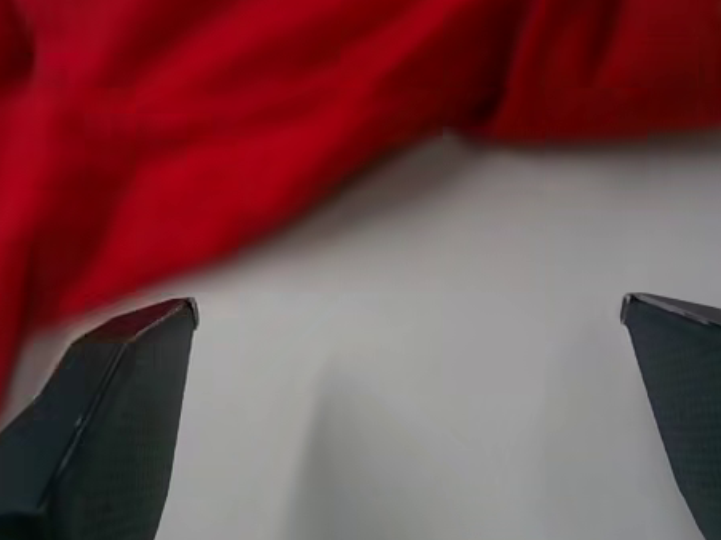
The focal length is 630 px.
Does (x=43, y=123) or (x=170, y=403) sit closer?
(x=170, y=403)

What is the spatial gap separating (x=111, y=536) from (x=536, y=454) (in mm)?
76

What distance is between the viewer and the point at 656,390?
0.094m

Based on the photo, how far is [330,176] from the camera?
0.149 meters

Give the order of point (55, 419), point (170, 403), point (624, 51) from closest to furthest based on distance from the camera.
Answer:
point (55, 419) < point (170, 403) < point (624, 51)

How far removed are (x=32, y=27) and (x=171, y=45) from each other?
0.170ft

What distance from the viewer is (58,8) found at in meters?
0.184

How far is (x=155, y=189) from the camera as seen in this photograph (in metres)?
0.159

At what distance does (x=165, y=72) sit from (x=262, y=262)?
62 millimetres

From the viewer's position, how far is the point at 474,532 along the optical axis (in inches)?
4.39

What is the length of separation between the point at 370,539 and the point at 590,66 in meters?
0.113

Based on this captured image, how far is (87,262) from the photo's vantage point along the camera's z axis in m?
0.157

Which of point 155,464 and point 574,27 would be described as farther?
point 574,27

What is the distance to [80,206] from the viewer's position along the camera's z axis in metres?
0.158

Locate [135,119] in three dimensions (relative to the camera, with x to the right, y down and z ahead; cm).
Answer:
(-5.9, -4.0, 16.4)

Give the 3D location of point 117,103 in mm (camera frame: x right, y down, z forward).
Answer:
(-65, -45, 166)

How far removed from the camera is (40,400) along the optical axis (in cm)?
6.5

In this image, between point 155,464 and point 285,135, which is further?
point 285,135

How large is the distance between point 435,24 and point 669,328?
3.46 inches

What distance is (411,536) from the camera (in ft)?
0.373

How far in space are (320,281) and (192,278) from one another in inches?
1.31

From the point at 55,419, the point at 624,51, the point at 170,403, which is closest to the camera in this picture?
the point at 55,419

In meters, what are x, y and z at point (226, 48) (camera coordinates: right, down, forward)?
(-0.035, -0.058, 0.164)
